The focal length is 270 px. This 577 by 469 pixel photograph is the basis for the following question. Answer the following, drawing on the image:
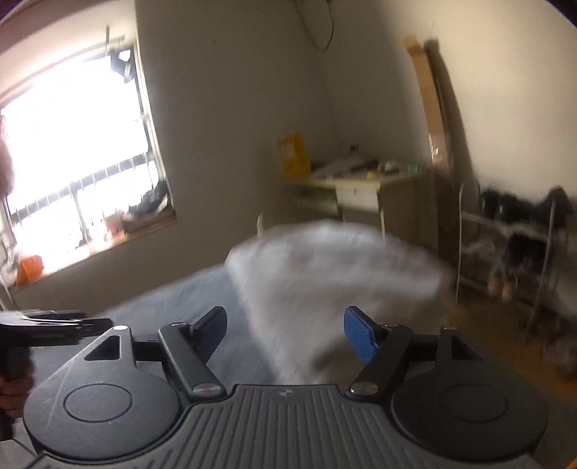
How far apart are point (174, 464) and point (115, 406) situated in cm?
2.3

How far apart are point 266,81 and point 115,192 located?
4.757ft

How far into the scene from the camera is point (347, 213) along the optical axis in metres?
1.289

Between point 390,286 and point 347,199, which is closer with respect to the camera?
point 390,286

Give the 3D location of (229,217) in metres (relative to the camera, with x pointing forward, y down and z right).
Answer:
(1.591, -0.183, -0.347)

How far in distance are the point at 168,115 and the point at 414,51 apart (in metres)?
1.363

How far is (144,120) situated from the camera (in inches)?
72.44

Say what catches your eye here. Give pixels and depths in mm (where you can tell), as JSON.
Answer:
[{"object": "white top garment", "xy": [324, 267], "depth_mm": 320}, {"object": "bright window", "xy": [72, 152]}, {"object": "shoe rack", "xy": [515, 231], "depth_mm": 778}]

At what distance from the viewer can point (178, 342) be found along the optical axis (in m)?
0.075

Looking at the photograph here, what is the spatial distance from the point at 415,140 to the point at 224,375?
1332 mm

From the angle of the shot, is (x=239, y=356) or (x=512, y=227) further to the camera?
(x=512, y=227)

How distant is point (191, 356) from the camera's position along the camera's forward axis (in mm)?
68

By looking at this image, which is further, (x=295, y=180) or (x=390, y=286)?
(x=295, y=180)

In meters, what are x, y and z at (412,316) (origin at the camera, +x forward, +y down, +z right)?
(0.238, 0.068, 0.123)

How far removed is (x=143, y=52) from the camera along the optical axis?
1141mm

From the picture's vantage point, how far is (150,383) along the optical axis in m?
0.056

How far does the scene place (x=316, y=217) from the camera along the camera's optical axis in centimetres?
154.9

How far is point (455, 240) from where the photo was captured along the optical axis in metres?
1.113
